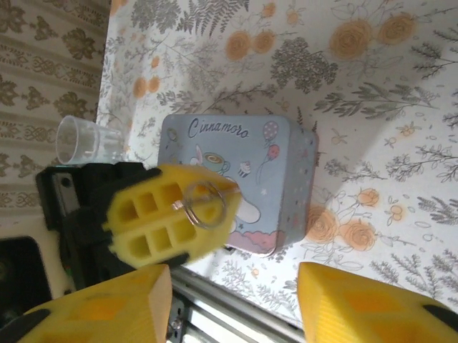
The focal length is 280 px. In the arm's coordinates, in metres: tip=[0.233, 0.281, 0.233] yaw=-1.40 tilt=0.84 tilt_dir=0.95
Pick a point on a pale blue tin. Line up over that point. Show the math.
Pale blue tin: at (250, 164)
Going straight down, the gripper lands at: (374, 227)
Offset right in the image: about -0.087 m
Offset up in the image: about 0.062 m
Image right, in the arm's axes = (cos(yaw), sin(yaw)) = (cos(-1.40), sin(-1.40)) = (0.170, -0.985)
Image up, in the arm's axes = (-sin(yaw), cos(yaw)) = (0.985, 0.170)
Move = offset right * image right + offset up * image up = -0.087 * (0.170, -0.985) + 0.062 * (0.985, 0.170) = (0.046, 0.096) m
Goal = tip + move = (0.233, 0.281) + (0.046, 0.096) = (0.279, 0.377) m
Length of the move = sqrt(0.046^2 + 0.096^2) = 0.106 m
Already lined up (within 0.02 m)? 0.106 >= 0.02, so no
